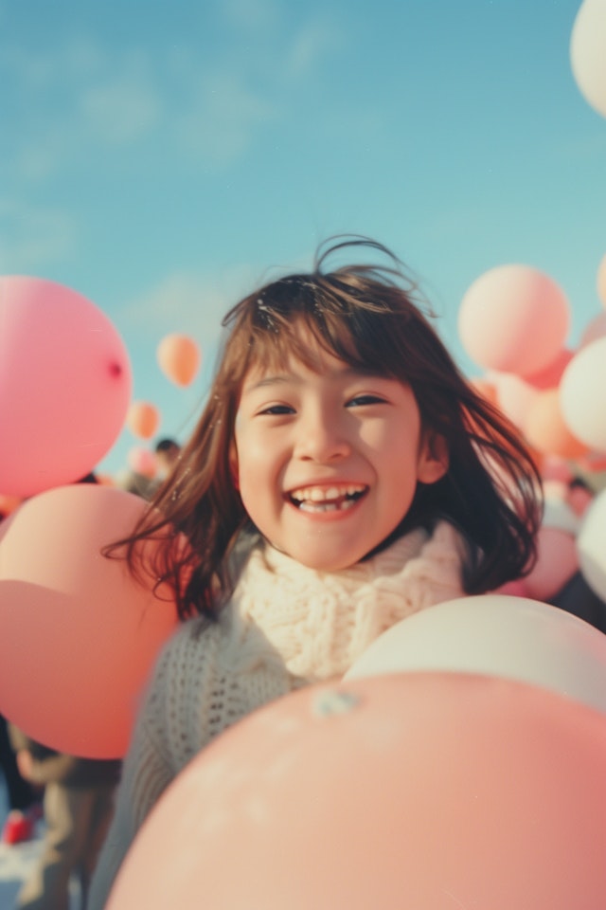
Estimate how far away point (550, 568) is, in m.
2.914
